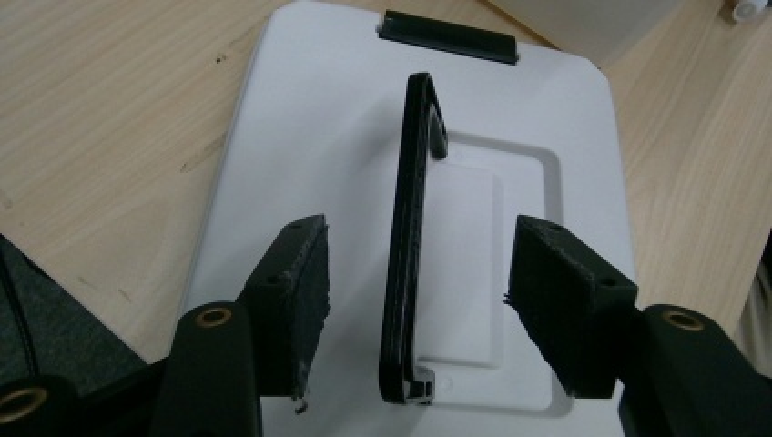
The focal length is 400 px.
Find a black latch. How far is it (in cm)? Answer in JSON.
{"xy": [450, 37], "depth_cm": 19.3}
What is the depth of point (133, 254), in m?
0.162
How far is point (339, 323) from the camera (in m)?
0.144
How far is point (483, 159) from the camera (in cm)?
17.9
